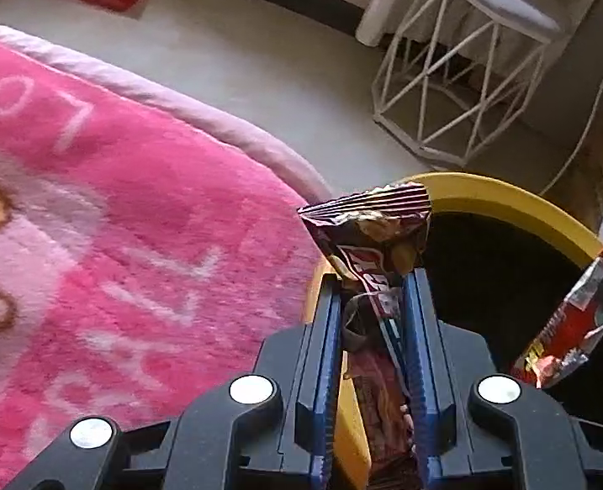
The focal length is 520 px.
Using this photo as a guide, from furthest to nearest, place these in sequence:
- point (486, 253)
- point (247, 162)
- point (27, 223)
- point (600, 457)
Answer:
point (486, 253)
point (247, 162)
point (27, 223)
point (600, 457)

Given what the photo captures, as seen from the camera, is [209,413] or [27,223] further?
[27,223]

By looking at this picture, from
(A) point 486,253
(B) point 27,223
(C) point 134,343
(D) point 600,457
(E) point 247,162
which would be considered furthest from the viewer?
(A) point 486,253

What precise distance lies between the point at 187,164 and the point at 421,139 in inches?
36.99

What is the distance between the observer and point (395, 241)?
0.124 m

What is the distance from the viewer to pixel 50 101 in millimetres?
295

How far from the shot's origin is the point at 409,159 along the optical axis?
118.5 centimetres

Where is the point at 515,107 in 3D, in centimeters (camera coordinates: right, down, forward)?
(51.7, -32.8, 114.6)

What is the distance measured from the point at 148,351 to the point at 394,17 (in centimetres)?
109.9

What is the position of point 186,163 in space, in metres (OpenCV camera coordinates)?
(-0.070, -0.048, 0.307)

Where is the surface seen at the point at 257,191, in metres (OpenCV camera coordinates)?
(-0.027, -0.033, 0.318)

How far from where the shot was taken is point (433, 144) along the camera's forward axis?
1.205 m

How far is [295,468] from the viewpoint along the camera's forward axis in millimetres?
74

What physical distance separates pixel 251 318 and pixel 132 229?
0.262ft

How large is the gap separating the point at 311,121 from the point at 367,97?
0.207m

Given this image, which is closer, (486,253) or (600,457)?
(600,457)

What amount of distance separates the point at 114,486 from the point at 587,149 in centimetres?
131.4

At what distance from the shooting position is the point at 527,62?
95.5 cm

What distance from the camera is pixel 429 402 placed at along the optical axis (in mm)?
82

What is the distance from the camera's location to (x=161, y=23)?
1225 millimetres

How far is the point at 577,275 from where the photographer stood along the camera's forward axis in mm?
356

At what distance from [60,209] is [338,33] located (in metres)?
1.329
